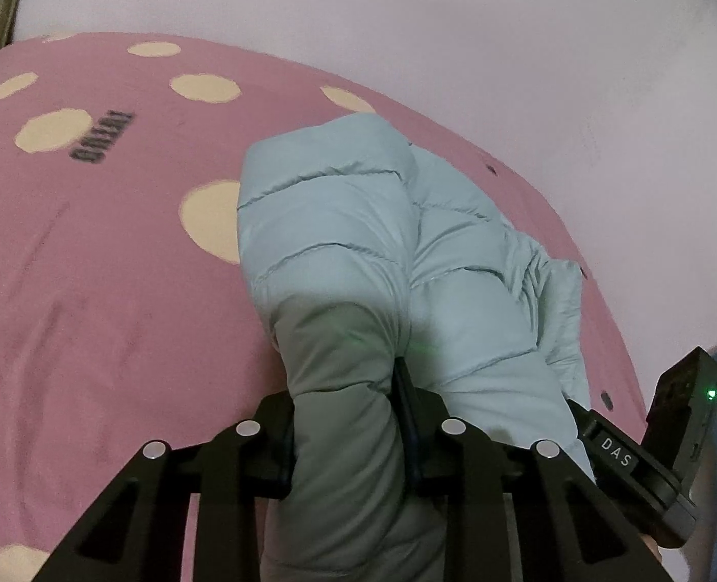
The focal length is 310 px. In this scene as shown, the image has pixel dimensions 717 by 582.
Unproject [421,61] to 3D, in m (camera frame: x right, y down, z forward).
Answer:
(0.145, -0.522, 0.566)

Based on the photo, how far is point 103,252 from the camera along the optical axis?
0.157 meters

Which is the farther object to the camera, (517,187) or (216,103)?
(517,187)

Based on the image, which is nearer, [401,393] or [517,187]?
[401,393]

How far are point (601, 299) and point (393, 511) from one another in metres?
0.810

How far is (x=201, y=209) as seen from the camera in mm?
220

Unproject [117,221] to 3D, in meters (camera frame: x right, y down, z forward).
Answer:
(-0.174, -0.051, 0.174)

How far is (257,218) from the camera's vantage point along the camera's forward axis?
132 millimetres

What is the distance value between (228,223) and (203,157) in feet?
0.289

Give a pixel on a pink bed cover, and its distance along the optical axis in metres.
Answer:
[97,278], 0.147 metres

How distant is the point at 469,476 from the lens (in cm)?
5.7

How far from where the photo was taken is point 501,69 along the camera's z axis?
0.567 m

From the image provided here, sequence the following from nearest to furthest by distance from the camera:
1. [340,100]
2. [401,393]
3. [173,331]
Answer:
[401,393]
[173,331]
[340,100]

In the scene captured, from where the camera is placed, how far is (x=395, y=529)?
0.072 m

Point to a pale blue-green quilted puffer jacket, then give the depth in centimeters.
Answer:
(352, 227), 12.0 centimeters

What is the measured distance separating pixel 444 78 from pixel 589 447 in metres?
0.756

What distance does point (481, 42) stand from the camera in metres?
0.517

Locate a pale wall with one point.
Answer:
(454, 23)

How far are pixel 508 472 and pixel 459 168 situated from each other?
57.0 centimetres

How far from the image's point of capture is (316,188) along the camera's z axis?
131 mm
